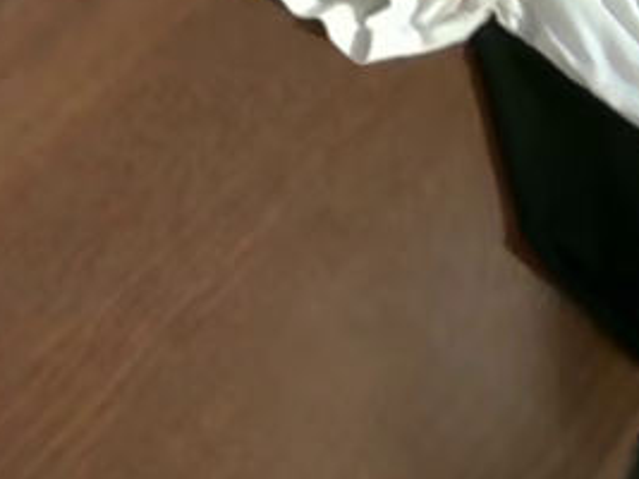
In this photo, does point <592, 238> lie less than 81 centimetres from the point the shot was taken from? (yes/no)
yes
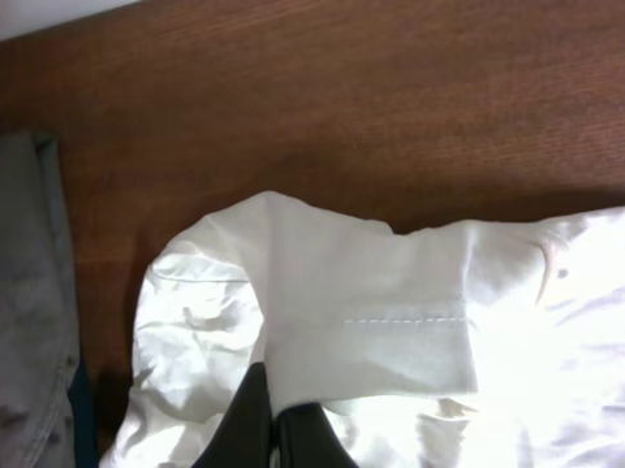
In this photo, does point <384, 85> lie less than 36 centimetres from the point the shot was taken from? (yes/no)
yes
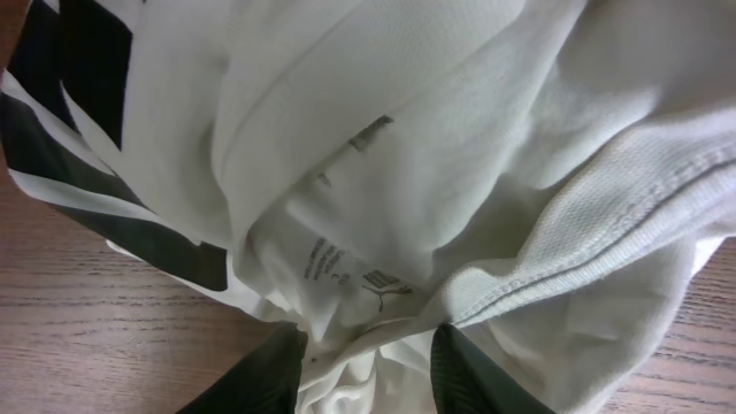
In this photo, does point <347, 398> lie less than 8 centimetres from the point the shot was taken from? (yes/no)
no
